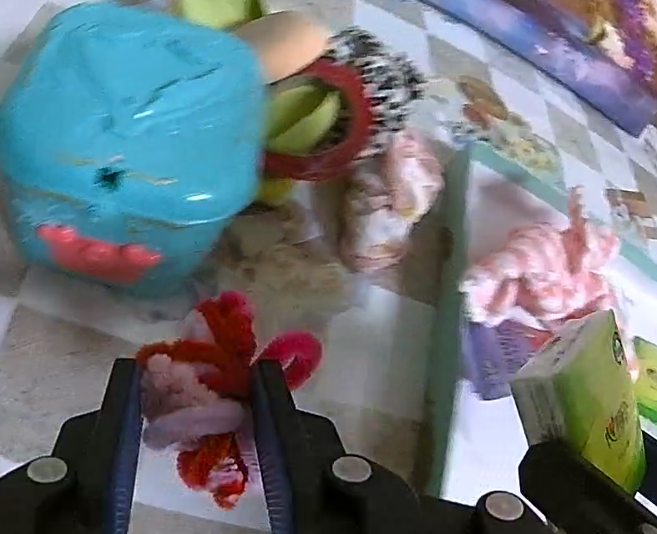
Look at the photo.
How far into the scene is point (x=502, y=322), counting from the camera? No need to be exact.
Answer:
0.25 m.
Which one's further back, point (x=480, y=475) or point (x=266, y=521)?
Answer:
Point (x=480, y=475).
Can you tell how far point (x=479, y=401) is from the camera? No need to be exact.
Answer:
0.26 m.
